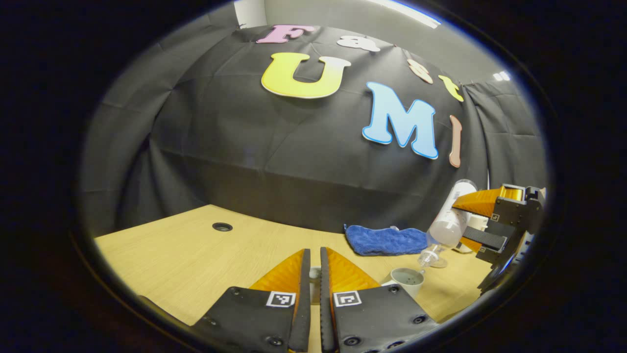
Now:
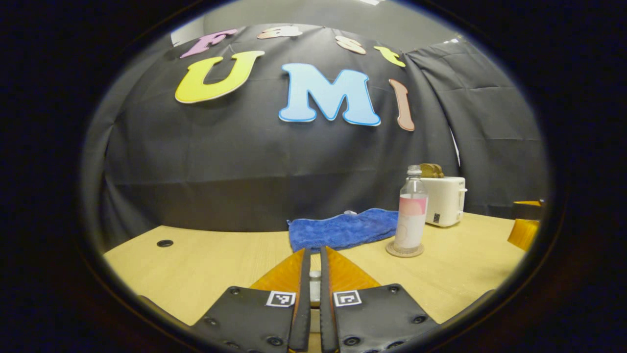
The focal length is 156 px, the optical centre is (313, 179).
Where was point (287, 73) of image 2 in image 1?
[370, 92]
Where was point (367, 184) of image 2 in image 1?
[414, 206]
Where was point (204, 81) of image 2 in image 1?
[294, 77]
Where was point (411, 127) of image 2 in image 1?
[458, 164]
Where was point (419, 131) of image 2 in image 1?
[463, 169]
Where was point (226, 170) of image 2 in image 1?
[306, 170]
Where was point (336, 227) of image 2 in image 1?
[386, 238]
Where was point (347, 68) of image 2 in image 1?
[419, 98]
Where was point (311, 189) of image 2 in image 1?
[372, 202]
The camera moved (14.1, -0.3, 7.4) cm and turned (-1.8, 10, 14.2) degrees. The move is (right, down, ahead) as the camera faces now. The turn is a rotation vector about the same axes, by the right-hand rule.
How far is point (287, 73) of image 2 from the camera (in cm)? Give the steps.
In image 1: (370, 92)
Lens distortion: too large to triangulate
Depth by eye ≈ 47.1 cm
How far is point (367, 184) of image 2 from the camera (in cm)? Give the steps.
In image 1: (414, 206)
Lens distortion: too large to triangulate
Depth by eye ≈ 54.4 cm
